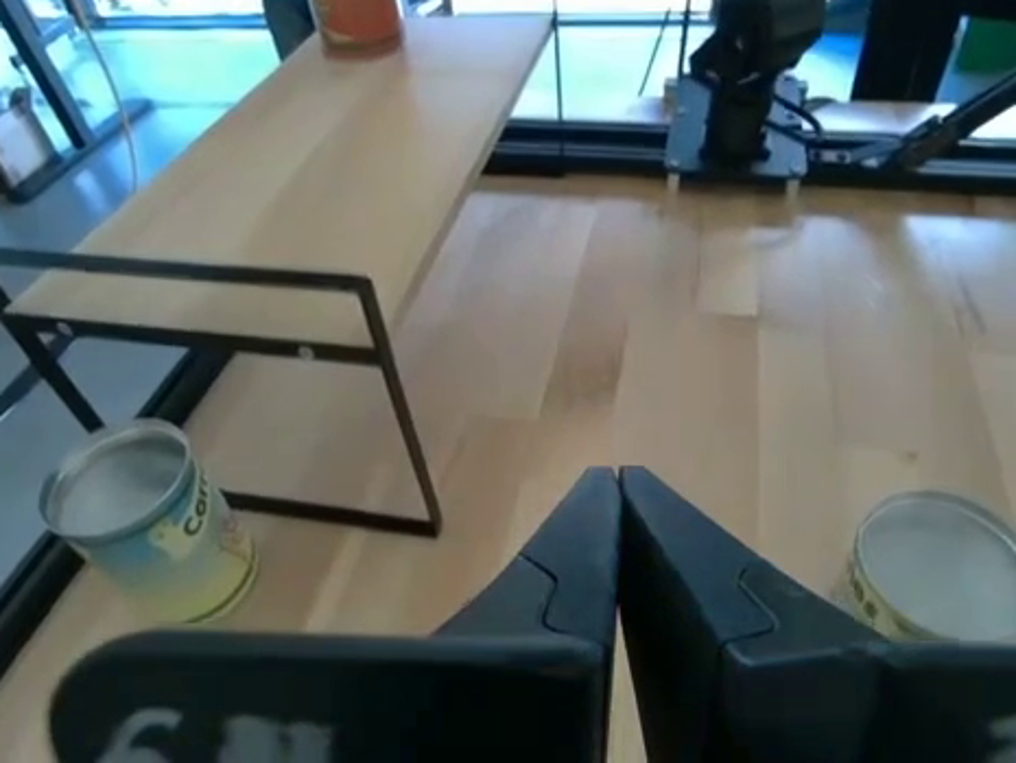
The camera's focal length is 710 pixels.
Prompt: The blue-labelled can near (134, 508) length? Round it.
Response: 4 inches, roughly.

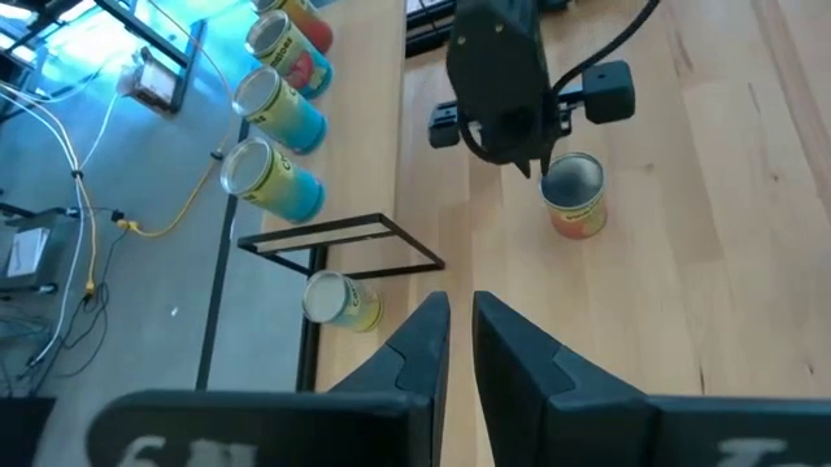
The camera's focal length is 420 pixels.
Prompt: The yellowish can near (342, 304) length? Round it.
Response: 4 inches, roughly.

